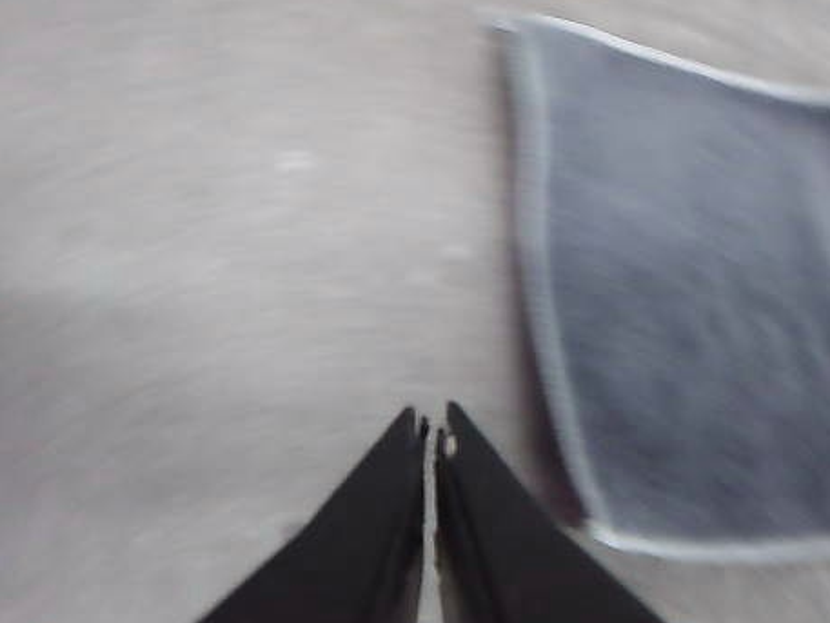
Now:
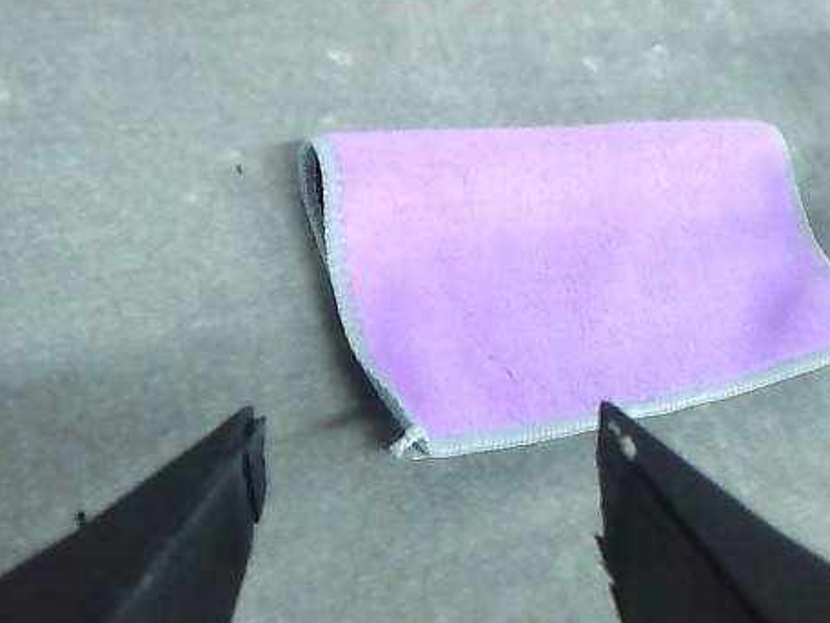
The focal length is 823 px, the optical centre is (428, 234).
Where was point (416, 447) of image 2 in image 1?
hidden
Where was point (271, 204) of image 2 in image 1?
[486, 299]
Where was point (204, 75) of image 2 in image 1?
[452, 177]
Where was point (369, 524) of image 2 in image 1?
hidden
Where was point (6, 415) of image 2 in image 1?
[261, 426]
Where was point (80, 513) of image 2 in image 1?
[300, 524]
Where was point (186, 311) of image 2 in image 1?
[406, 374]
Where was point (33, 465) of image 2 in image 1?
[273, 474]
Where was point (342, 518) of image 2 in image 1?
hidden
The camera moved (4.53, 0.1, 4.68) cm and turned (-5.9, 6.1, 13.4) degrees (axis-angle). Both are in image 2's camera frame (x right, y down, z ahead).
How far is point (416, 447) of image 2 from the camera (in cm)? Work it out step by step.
Same point in image 1: hidden, so can't triangulate
Estimated depth ≈ 27.4 cm
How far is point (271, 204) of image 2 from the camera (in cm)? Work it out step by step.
Same point in image 1: (486, 299)
Lens distortion: small
With the camera's turn undone = (486, 299) rotated by (5.9, -6.1, -13.4) degrees = (403, 210)
Parallax in x = 403 − 271 = 132 px
Pixels from centre = 403 − 428 = -25 px
Depth = (focal length × move right − pixels from centre × move ahead) ÷ parallax = (823 × 4.53 − (-25) × 4.68) ÷ 132 = (3728.19 − (-117)) ÷ 132 = 3845.19 ÷ 132 = 29.1 cm
